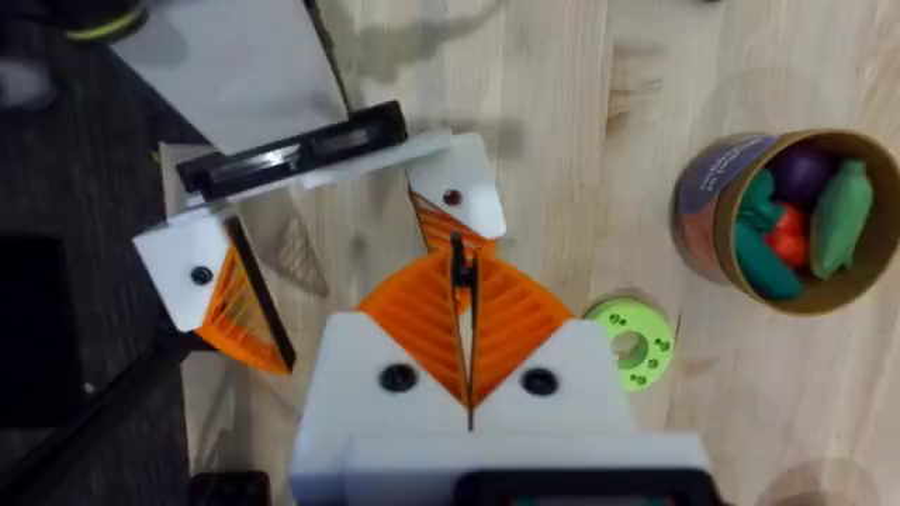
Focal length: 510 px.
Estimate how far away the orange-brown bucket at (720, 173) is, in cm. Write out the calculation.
True size ≈ 13.7 cm
Edge pixels: (786, 134), (786, 312)
Size in pixels = 312 − 134 = 178 px
Distance from the camera = focal length × true size / size in pixels = 510 × 13.7 / 178 = 39.3 cm
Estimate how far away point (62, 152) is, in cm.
120.9
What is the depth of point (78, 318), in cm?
130.8
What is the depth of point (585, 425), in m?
0.12
